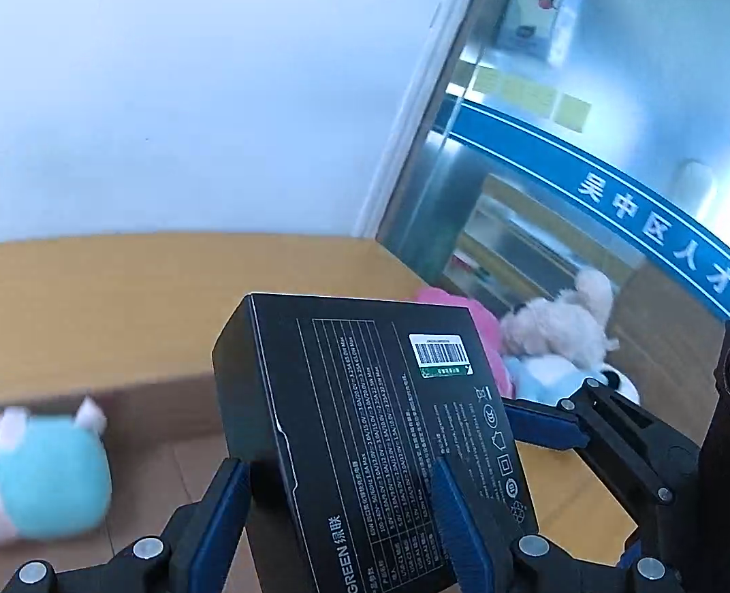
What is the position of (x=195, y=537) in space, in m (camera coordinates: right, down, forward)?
(-0.035, 0.049, 0.071)

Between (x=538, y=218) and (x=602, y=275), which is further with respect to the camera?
(x=538, y=218)

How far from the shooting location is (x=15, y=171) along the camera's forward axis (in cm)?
49.4

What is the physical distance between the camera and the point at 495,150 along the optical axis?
0.943 metres

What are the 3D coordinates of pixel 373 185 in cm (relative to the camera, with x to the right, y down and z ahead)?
(2.4, -29.2, 107.1)

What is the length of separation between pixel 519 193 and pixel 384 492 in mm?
929

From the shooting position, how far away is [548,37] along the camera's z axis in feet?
2.610

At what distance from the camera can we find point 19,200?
20.73 inches

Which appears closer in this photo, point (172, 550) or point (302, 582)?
point (172, 550)

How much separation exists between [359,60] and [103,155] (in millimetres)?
552

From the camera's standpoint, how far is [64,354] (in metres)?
0.424

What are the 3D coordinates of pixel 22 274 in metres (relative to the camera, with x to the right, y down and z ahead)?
(-0.553, -0.061, 0.512)

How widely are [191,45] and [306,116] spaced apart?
0.303 metres

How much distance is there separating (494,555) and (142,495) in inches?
14.65

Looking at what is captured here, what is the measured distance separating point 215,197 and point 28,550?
0.724m

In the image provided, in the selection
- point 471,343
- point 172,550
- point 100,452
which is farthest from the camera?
point 100,452

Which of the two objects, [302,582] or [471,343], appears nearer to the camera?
[302,582]

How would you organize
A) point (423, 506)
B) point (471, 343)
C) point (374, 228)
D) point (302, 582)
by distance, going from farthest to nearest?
1. point (374, 228)
2. point (471, 343)
3. point (423, 506)
4. point (302, 582)

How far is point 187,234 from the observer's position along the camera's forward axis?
0.807 meters

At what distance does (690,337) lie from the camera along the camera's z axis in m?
0.622

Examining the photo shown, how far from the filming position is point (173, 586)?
58 millimetres

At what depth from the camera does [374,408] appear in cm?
11.7

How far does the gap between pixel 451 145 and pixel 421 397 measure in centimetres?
102.2
